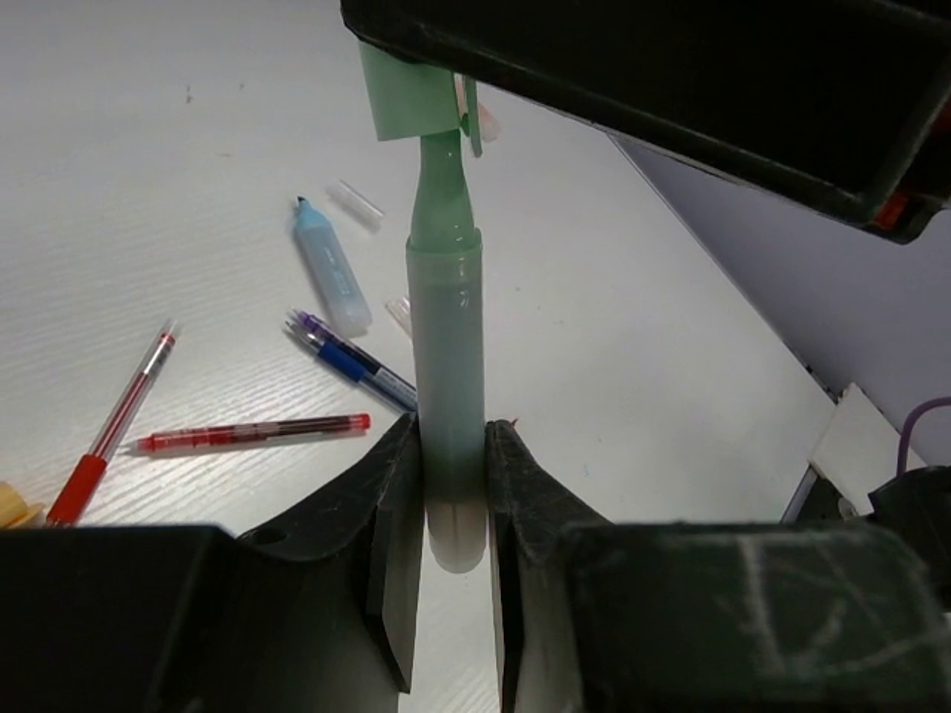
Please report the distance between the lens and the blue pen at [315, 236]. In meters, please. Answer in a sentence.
Measured from the camera, the blue pen at [315, 236] is 0.371 meters away.
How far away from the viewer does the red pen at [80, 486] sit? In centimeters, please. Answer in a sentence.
Measured from the camera, the red pen at [80, 486] is 24.4 centimeters away.
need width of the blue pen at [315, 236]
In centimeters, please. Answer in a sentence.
The real-world width of the blue pen at [315, 236] is close to 2.2 centimeters.
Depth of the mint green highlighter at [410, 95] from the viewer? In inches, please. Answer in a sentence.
The distance between the lens and the mint green highlighter at [410, 95] is 3.6 inches.
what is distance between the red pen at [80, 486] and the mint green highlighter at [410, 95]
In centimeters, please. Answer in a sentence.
A string stretched from the red pen at [80, 486] to the mint green highlighter at [410, 95] would measure 23.9 centimeters.
